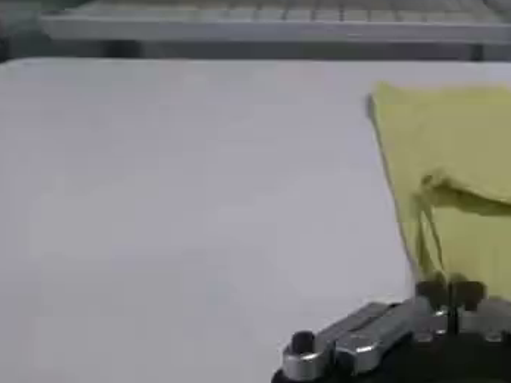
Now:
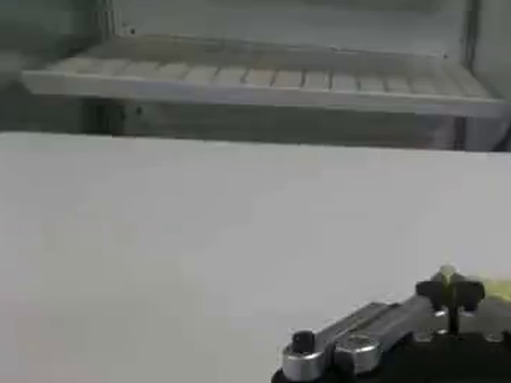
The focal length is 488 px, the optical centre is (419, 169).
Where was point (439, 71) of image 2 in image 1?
[452, 2]
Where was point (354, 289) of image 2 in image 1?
[365, 171]
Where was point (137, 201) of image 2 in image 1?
[157, 108]
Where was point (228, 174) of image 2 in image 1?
[243, 86]
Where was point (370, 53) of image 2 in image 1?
out of view
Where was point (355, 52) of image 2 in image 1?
out of view
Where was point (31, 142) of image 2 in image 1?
[55, 66]
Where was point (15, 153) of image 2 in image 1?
[41, 75]
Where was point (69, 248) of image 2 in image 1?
[98, 145]
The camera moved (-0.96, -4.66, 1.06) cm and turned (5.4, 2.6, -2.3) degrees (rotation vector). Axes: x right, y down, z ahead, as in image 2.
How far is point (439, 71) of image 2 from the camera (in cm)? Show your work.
Same point in image 1: (452, 2)
Lens distortion: small
Corrected for the turn = (452, 2) rotated by (-5.4, -2.6, 2.3) degrees = (435, 53)
Parallax in y = 53 − 71 = -18 px
Pixels from centre = 53 − 169 = -116 px
Depth = (focal length × move down − pixels from centre × move ahead) / parallax = (488 × (-4.66) − (-116) × 1.06) / (-18) = (-2274.08 − (-122.96)) / (-18) = -2151.12 / (-18) = 119.5 cm
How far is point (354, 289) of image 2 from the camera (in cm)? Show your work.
Same point in image 1: (365, 171)
Lens distortion: small
Corrected for the turn = (365, 171) rotated by (-5.4, -2.6, 2.3) degrees = (341, 215)
Parallax in y = 215 − 289 = -74 px
Pixels from centre = 215 − 169 = 46 px
Depth = (focal length × move down − pixels from centre × move ahead) / parallax = (488 × (-4.66) − 46 × 1.06) / (-74) = (-2274.08 − 48.76) / (-74) = -2322.84 / (-74) = 31.4 cm
